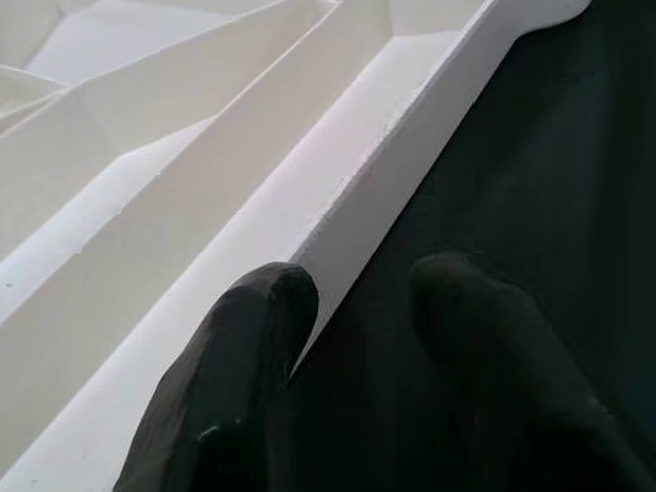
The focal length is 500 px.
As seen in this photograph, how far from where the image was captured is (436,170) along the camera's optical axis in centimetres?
16.5

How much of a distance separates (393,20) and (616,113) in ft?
0.298

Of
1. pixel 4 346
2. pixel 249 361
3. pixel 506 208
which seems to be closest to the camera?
pixel 249 361

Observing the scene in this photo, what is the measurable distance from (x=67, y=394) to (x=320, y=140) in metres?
0.110

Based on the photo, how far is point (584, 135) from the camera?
0.563 ft

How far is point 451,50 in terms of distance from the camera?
14.5cm

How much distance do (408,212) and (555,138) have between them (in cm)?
6.2

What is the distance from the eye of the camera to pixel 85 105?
17.1cm

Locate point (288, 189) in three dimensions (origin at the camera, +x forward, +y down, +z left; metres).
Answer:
(0.162, -0.019, 0.013)

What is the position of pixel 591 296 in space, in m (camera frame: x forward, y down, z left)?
(0.132, 0.013, -0.069)

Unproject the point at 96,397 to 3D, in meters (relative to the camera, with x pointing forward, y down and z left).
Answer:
(0.125, 0.038, 0.059)

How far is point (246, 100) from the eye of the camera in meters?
0.157

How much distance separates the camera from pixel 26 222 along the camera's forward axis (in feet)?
0.537

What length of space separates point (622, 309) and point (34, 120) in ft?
0.612

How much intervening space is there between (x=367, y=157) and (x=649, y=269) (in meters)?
0.084

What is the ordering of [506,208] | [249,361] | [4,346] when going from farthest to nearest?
[506,208] → [4,346] → [249,361]

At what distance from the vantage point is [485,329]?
0.071 m

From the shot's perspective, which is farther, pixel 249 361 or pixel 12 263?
pixel 12 263

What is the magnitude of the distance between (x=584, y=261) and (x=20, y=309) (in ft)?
0.477

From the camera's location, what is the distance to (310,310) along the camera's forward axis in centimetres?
9.9

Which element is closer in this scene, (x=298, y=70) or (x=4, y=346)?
(x=4, y=346)

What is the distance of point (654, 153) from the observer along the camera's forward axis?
6.45 inches
